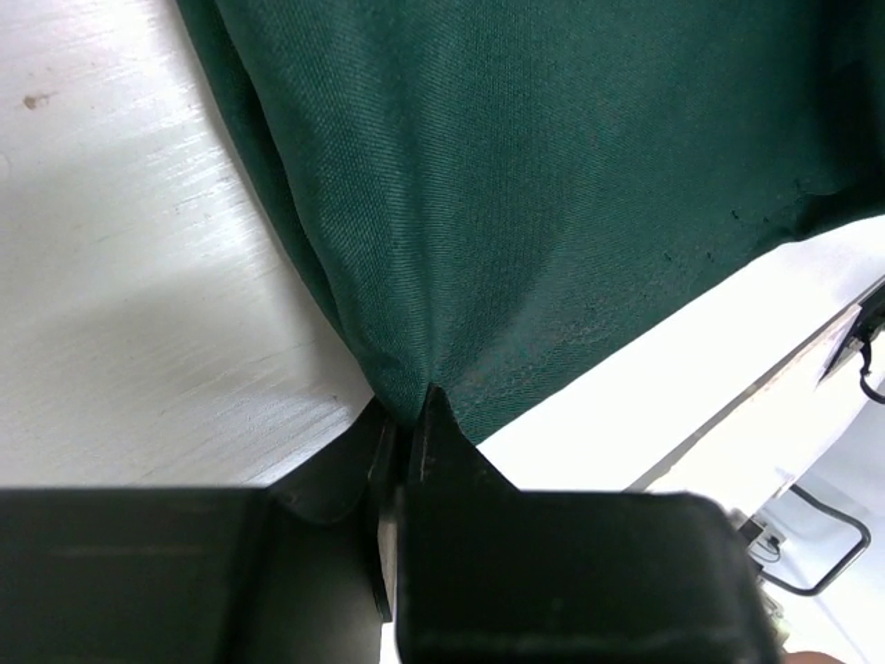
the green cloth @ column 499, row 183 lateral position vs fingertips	21 millimeters right
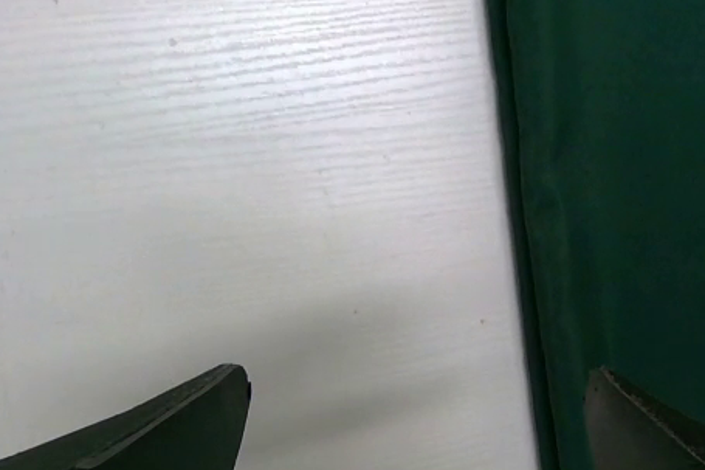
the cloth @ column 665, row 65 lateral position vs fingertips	113 millimeters right
